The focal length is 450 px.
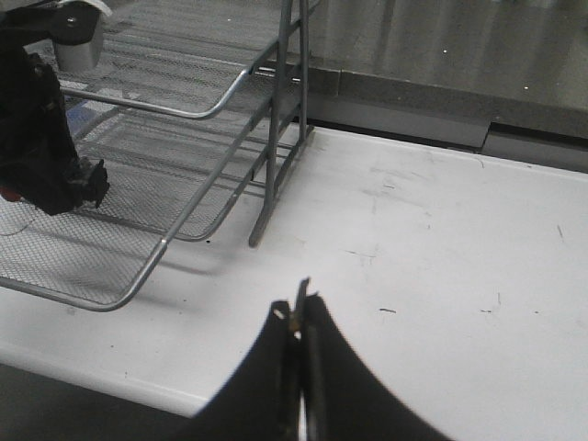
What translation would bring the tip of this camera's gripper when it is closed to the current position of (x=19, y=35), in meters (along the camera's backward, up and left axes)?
(-0.160, 0.138, 0.167)

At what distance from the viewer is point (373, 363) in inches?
15.23

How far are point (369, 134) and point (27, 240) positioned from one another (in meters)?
0.487

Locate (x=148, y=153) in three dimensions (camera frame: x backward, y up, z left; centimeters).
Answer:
(-59.7, 7.4, 18.8)

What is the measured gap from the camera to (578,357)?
40.8cm

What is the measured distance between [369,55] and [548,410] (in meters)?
0.540

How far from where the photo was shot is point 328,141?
685 millimetres

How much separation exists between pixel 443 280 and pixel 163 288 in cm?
28.3

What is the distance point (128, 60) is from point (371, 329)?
1.179ft

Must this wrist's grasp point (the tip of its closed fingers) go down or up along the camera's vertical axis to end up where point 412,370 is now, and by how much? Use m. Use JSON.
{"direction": "down", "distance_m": 0.104}

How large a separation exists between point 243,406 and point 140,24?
0.576 m

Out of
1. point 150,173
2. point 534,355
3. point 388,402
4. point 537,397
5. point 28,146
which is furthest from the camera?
point 150,173

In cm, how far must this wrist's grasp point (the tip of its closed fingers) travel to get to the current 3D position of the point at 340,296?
33.4

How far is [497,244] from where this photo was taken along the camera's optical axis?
20.70 inches

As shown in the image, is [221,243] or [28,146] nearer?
[28,146]

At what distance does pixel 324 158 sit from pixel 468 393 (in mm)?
367

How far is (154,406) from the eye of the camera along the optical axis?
351mm

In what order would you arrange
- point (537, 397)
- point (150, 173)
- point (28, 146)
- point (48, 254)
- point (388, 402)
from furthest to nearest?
1. point (150, 173)
2. point (48, 254)
3. point (537, 397)
4. point (28, 146)
5. point (388, 402)

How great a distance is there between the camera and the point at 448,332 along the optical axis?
41.9 centimetres

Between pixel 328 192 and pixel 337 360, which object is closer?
pixel 337 360

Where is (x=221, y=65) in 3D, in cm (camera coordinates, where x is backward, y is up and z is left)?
(-46.2, 14.7, 7.1)

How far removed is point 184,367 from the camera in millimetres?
369

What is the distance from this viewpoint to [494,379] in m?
0.383

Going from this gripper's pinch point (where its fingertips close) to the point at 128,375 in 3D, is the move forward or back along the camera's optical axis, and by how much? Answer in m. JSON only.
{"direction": "forward", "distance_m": 0.244}

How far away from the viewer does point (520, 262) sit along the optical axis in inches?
19.84

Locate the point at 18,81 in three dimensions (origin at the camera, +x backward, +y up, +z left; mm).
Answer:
(-296, 83, 176)

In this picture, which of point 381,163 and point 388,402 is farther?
point 381,163
